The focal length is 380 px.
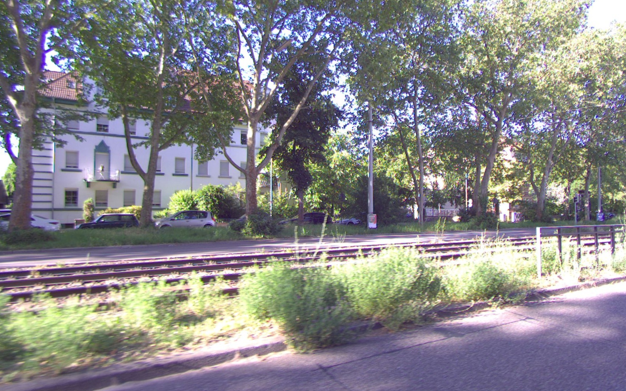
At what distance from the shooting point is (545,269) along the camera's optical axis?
272 inches

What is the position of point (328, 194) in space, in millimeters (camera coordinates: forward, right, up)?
(42843, 1782, 134)

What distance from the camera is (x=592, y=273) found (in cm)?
702

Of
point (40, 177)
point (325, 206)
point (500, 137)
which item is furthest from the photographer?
point (325, 206)

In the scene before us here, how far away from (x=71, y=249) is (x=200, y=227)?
8005 millimetres

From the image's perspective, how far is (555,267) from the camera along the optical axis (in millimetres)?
6938

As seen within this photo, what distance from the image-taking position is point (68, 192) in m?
38.2

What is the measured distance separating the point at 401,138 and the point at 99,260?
29.2m

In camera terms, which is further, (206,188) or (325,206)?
(325,206)

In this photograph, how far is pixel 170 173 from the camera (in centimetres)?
3841

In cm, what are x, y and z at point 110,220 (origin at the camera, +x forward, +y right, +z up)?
(2352, -1228, -144)

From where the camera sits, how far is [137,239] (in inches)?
684

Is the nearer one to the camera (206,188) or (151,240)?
(151,240)

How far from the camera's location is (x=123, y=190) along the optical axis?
3648 cm

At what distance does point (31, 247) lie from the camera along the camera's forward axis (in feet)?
50.1

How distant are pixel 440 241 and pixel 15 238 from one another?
17136mm

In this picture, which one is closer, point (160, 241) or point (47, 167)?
point (160, 241)

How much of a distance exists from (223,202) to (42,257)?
26221 millimetres

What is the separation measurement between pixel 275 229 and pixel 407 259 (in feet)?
52.6

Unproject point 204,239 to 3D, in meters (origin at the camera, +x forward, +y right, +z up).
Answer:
(18.61, -5.24, -2.02)

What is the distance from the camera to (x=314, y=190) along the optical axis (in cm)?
4122

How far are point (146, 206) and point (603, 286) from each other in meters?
22.3

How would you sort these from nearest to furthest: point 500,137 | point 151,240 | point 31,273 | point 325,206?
point 31,273
point 151,240
point 500,137
point 325,206
